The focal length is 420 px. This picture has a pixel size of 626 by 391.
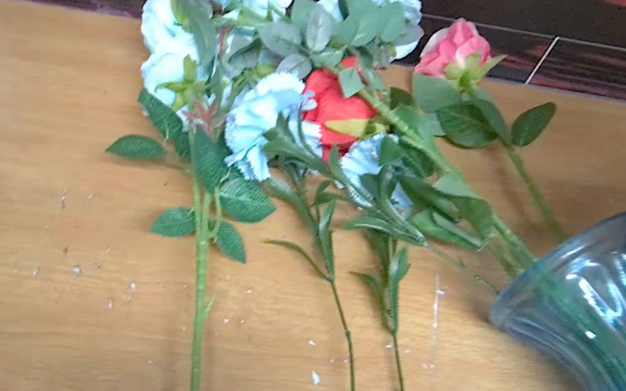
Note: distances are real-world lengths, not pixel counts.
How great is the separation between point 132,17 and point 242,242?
1.034ft

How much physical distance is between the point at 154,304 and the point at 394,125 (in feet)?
0.662

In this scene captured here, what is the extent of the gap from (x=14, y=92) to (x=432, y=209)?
1.165ft

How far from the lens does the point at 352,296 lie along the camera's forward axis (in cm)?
28.9

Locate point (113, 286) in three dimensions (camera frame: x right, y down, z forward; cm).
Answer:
(-12.7, 5.5, 25.1)

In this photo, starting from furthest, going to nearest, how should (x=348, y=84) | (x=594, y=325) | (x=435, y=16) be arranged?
1. (x=435, y=16)
2. (x=348, y=84)
3. (x=594, y=325)

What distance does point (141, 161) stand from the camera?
0.325 metres

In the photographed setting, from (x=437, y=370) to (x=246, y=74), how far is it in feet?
0.782

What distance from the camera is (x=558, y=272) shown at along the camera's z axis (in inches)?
9.45

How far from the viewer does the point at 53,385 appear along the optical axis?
0.674 ft

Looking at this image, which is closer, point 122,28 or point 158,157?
point 158,157

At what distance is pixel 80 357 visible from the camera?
218mm

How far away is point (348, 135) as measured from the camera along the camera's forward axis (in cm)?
31.9

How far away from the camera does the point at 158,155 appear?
12.72 inches

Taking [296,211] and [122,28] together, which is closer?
[296,211]

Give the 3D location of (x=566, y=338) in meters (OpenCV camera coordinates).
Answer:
(0.134, 0.073, 0.244)

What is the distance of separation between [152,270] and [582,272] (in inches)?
9.68

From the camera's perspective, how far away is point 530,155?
1.442 ft

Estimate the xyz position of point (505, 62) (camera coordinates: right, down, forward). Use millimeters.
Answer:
(216, -140, 539)

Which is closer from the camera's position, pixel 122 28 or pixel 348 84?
pixel 348 84

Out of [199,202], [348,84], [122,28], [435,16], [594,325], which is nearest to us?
[594,325]

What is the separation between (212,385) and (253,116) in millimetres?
164

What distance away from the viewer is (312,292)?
28.4cm
